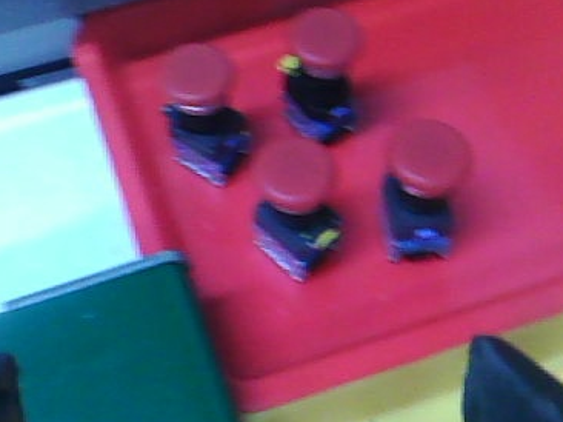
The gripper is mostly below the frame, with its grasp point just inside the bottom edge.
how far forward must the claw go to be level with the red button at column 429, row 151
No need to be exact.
23 centimetres
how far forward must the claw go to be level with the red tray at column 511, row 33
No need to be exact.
38 centimetres
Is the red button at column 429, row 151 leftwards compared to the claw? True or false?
false
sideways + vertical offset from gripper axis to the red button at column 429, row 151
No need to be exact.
right: 8 centimetres / down: 3 centimetres
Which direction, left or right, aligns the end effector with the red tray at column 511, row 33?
right
